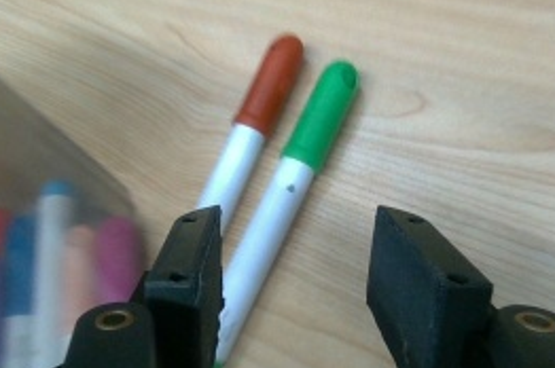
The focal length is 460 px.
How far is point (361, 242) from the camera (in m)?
0.174
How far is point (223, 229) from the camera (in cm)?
19.0
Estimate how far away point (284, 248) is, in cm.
18.4
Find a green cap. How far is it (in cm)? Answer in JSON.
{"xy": [310, 144], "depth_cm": 17.9}
